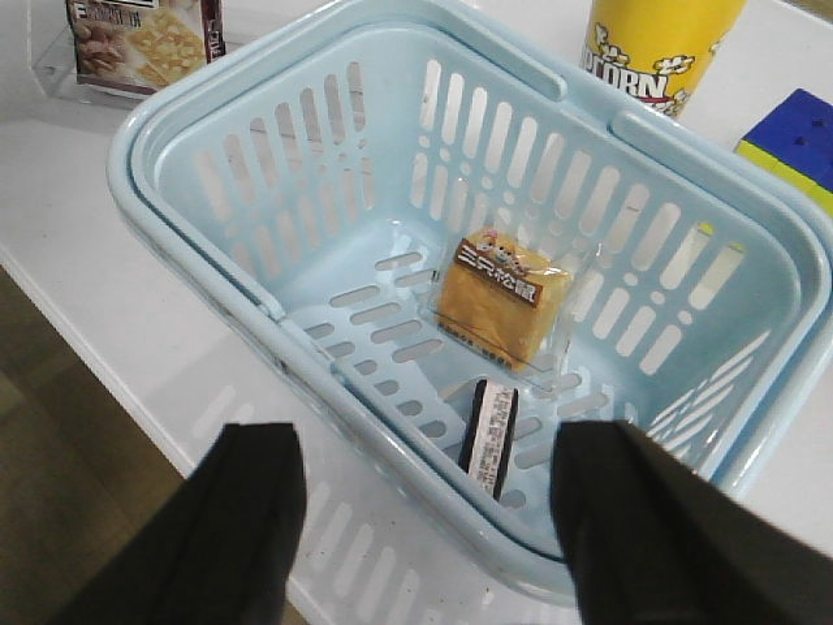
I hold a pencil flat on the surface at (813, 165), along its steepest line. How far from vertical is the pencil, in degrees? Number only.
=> 89
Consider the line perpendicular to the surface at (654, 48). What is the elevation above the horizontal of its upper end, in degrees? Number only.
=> 4
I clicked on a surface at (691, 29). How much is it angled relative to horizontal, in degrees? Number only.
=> 86
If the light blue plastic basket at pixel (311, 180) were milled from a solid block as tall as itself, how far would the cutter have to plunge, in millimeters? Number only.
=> 181
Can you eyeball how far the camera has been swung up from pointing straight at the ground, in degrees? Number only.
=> 32
